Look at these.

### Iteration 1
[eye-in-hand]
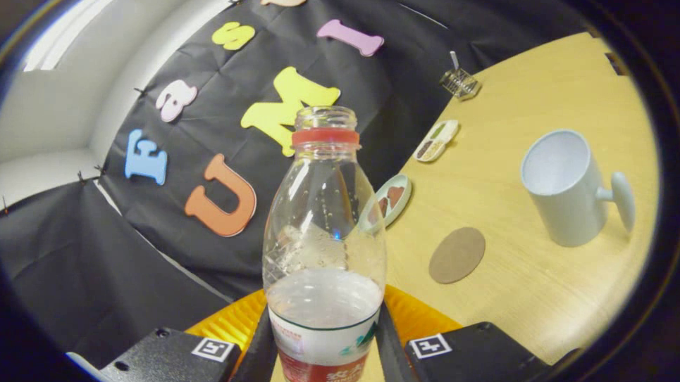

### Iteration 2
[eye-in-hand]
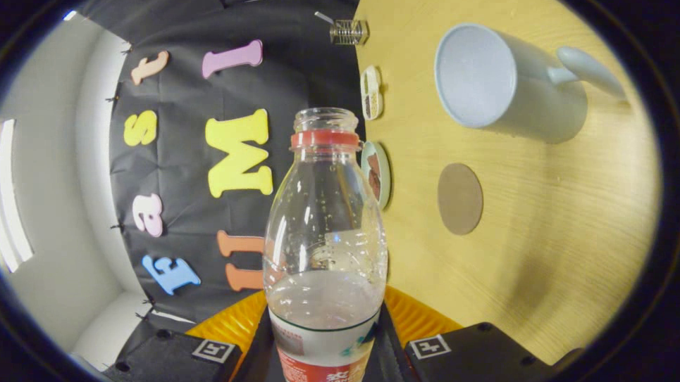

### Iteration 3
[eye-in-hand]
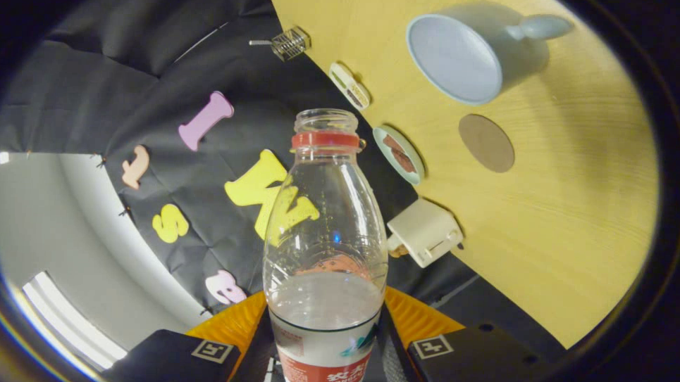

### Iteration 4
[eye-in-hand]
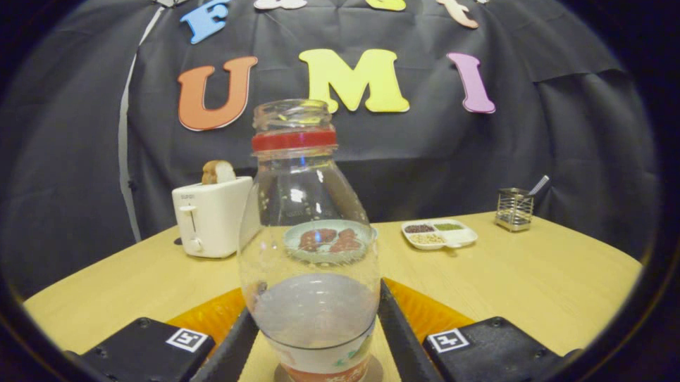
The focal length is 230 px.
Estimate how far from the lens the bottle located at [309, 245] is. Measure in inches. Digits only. 3.5
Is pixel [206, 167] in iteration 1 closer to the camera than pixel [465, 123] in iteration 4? nope
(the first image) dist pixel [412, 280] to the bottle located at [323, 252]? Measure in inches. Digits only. 11.7
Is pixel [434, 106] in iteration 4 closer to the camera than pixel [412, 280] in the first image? nope
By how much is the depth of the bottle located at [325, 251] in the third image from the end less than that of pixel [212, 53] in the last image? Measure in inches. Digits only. 20.2
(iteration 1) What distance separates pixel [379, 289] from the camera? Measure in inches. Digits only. 3.8
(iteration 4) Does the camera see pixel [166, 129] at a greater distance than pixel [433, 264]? yep
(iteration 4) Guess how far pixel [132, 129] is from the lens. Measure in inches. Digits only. 22.9
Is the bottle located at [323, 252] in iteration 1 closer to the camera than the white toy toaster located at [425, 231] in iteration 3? yep
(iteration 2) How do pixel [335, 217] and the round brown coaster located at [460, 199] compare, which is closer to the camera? pixel [335, 217]
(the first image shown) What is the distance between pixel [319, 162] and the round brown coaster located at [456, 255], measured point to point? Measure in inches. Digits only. 10.9
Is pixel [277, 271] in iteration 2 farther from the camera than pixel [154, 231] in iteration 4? nope
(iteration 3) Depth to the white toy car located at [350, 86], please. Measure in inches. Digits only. 22.8
